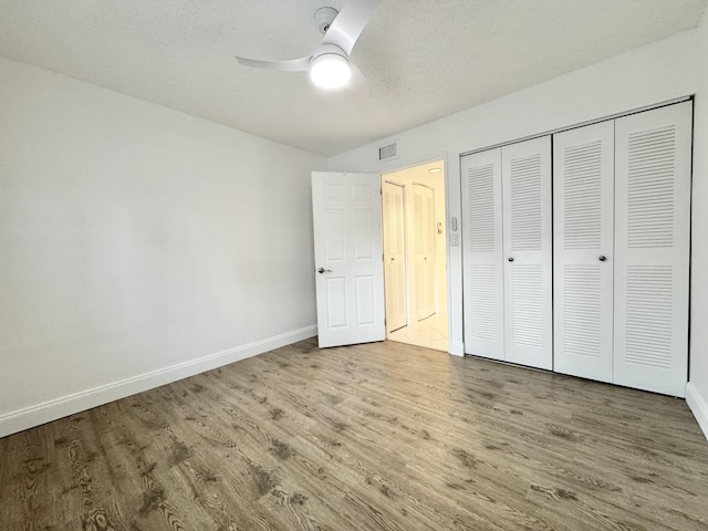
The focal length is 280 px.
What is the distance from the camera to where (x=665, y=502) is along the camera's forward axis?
3.92 ft

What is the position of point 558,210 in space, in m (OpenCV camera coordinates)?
(1.72, -0.46, 2.35)

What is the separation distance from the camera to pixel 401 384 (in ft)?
7.82

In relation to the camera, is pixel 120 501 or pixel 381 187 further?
pixel 381 187

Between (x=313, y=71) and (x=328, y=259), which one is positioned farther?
(x=328, y=259)

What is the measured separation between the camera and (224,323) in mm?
2988

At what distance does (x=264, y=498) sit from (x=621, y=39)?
136 inches

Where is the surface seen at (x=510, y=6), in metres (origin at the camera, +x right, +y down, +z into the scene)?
(0.88, -1.46, 1.58)

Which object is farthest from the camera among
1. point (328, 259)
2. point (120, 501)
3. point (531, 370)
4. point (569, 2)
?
point (328, 259)

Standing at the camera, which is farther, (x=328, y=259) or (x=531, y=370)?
(x=328, y=259)

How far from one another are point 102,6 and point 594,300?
3764 mm

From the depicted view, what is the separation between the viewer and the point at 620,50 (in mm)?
1975

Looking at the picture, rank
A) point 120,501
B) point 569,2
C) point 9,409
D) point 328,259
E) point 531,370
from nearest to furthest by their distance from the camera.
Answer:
point 120,501, point 569,2, point 9,409, point 531,370, point 328,259

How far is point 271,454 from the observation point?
1.60 meters

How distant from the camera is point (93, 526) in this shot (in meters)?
1.20

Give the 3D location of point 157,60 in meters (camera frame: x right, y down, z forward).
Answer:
(-1.36, -1.42, 1.94)

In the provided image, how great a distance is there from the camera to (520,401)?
2.05 m

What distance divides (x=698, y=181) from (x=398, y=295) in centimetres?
288

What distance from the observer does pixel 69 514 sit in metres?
1.26

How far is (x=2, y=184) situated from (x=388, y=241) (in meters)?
3.40

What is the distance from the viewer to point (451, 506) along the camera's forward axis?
1.23 m

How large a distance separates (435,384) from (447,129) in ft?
8.09

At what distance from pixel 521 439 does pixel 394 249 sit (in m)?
2.59
